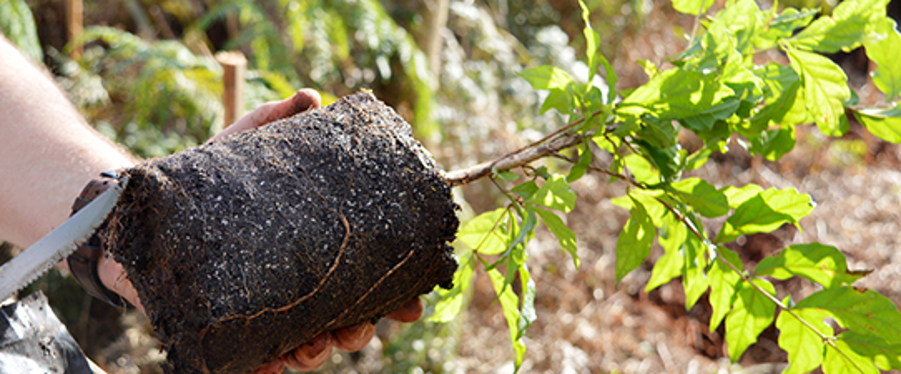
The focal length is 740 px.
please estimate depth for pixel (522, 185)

399 mm

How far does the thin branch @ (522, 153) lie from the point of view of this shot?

432 mm

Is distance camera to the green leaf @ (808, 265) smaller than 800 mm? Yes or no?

yes

